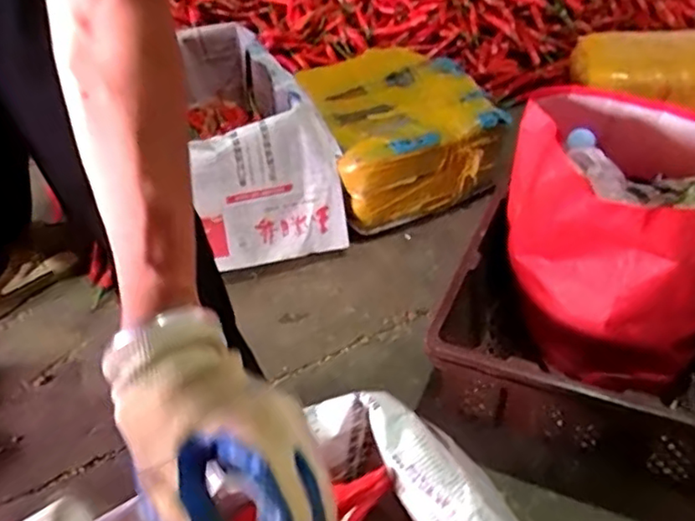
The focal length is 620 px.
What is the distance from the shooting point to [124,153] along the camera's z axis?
326mm

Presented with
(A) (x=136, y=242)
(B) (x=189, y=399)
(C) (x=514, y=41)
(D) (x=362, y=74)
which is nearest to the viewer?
(B) (x=189, y=399)

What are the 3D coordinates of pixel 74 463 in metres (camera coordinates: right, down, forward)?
(-0.342, 0.254, 0.773)

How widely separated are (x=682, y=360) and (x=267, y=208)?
617mm

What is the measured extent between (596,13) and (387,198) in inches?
34.53

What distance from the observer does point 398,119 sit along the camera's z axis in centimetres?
106.4

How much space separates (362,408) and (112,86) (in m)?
0.252

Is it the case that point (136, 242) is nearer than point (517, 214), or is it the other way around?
point (136, 242)

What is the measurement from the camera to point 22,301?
3.358 ft

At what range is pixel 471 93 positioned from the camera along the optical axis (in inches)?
42.99

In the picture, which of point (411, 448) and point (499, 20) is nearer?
point (411, 448)

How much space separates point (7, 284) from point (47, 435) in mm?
297

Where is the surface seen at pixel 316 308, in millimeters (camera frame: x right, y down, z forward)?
(-49, 75, 956)

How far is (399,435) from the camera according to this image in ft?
1.327

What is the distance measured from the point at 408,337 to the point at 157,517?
65.9 cm

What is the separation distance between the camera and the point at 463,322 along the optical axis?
32.99 inches

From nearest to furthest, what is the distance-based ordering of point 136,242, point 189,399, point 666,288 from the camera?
point 189,399 < point 136,242 < point 666,288

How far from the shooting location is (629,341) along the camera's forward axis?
0.695 metres

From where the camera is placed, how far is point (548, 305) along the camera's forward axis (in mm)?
742

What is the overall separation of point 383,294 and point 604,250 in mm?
363

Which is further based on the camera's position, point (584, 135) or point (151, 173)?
point (584, 135)

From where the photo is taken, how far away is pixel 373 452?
43.9 cm

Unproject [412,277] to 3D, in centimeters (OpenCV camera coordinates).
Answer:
(10.1, 2.7, 95.9)
